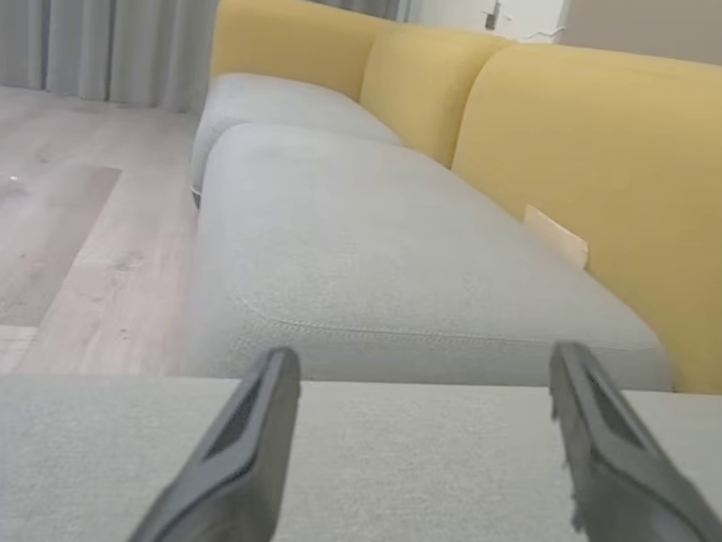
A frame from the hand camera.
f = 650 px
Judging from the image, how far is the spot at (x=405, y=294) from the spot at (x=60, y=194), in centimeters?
155
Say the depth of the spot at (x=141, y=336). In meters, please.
1.24
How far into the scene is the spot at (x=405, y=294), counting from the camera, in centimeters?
72
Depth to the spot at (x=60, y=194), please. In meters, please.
1.95
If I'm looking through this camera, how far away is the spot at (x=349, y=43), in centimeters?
278
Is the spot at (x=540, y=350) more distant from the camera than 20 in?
Yes
